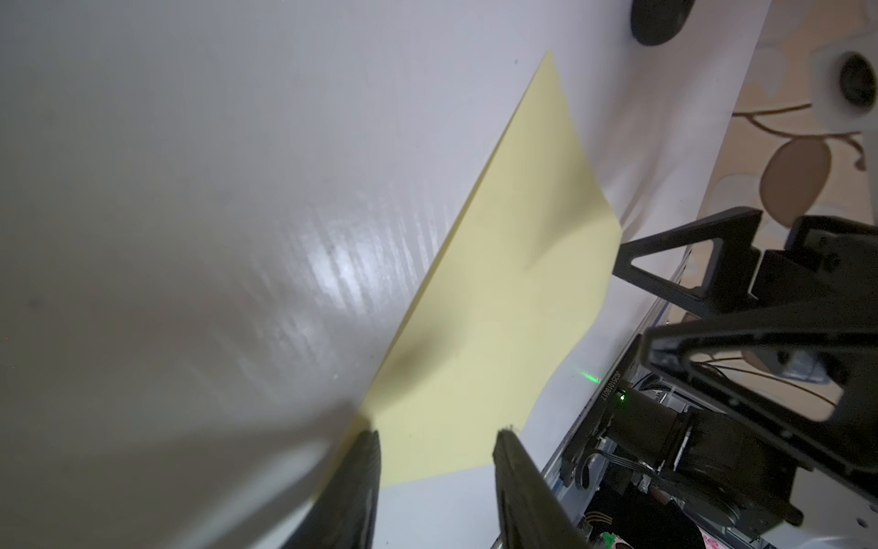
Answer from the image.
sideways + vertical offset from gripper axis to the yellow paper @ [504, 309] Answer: right: 28 mm / up: 18 mm
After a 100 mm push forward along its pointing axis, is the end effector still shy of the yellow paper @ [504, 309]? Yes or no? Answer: no
